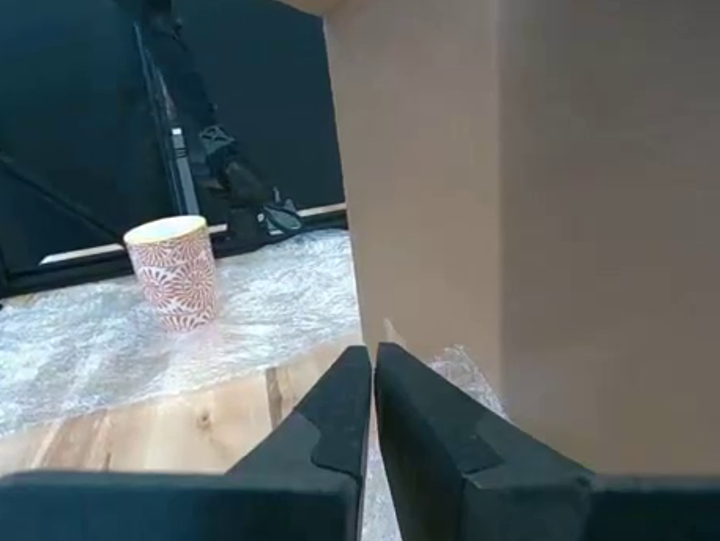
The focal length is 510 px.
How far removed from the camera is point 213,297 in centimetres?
54.3

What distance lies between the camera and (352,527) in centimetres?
3.7

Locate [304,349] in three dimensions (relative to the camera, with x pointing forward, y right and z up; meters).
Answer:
(0.458, -0.051, -0.071)

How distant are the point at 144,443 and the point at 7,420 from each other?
143mm

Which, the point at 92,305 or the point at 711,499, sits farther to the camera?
the point at 92,305

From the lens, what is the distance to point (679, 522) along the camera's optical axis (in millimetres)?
36

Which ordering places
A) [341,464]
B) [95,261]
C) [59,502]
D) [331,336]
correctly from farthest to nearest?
1. [95,261]
2. [331,336]
3. [341,464]
4. [59,502]

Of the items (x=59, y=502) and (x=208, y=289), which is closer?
(x=59, y=502)

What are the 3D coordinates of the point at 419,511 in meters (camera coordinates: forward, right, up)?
(0.075, 0.009, -0.035)

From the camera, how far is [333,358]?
0.440 meters

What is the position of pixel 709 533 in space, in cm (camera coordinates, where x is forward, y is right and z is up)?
(3.7, 2.4, -1.8)

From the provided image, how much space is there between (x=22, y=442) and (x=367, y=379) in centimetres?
39.9

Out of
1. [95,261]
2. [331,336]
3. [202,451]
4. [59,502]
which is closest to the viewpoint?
[59,502]

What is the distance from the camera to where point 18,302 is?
645 mm

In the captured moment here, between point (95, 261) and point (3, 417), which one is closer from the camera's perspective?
point (3, 417)

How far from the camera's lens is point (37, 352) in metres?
0.505

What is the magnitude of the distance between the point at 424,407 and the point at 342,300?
473mm

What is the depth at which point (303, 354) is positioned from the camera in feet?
1.476

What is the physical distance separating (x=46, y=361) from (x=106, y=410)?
0.463ft

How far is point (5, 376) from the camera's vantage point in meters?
0.466

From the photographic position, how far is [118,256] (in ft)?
2.373

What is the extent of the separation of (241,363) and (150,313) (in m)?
0.188

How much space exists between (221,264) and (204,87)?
0.791 ft
